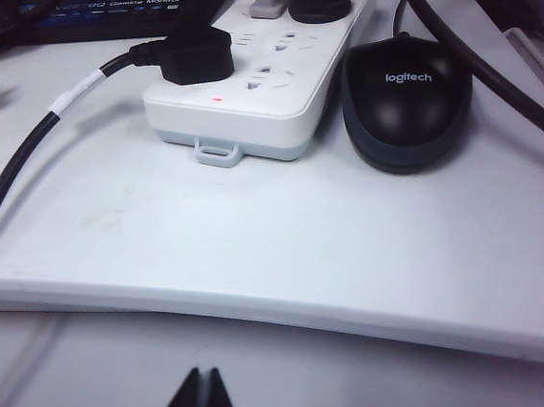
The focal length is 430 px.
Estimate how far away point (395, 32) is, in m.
0.300
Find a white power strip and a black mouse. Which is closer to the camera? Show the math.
White power strip: pixel (258, 82), depth ~ 21.9 cm
Black mouse: pixel (406, 94), depth ~ 19.1 cm
Compare the depths: 19.1 < 21.9
Closer: black mouse
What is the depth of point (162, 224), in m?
0.194
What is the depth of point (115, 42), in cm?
34.7
